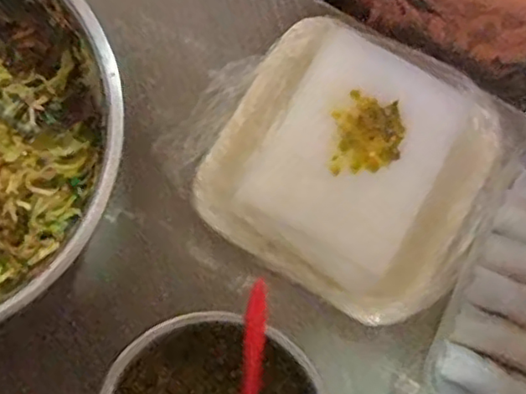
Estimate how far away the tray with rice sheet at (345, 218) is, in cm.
37.9
